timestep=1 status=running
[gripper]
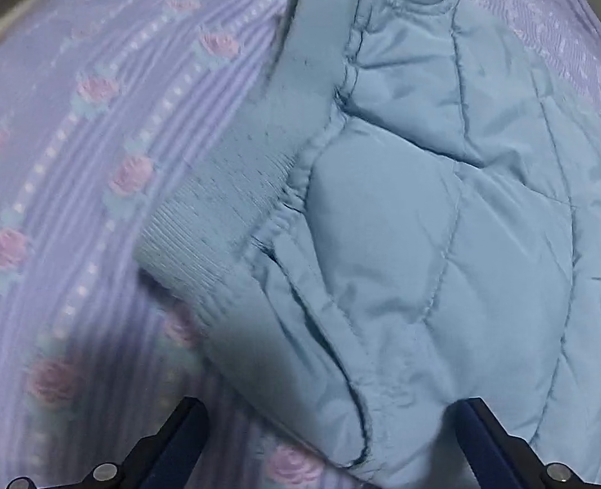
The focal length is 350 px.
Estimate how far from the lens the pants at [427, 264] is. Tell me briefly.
11.0 cm or so.
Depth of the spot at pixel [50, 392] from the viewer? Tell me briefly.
9.8 cm.
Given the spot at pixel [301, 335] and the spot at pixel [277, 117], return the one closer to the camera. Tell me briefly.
The spot at pixel [301, 335] is closer to the camera.
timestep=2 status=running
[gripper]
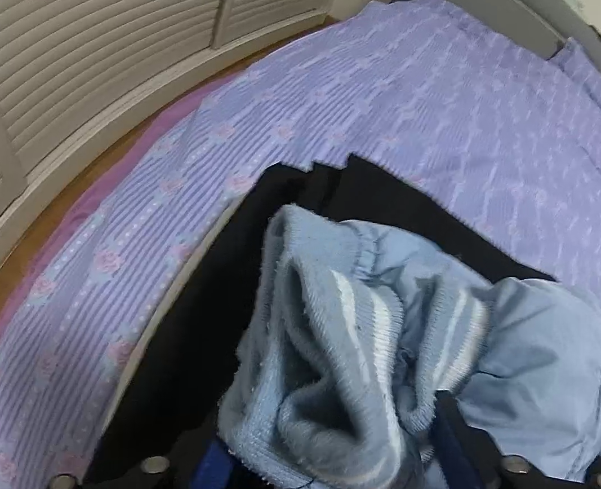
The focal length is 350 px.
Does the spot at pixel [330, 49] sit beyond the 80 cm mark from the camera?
no
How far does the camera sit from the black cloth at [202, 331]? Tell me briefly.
Maybe 15.5 cm.
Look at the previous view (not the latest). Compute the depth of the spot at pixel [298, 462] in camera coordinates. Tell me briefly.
10.9 cm from the camera.
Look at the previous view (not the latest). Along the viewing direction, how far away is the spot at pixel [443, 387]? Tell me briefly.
Approximately 9.5 cm.
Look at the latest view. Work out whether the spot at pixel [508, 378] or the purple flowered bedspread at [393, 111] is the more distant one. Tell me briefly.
The more distant is the purple flowered bedspread at [393, 111].
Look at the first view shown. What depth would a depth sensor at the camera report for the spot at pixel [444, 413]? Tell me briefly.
I'd say 9.3 cm.
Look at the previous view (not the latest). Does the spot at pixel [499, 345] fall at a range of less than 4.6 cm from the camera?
no
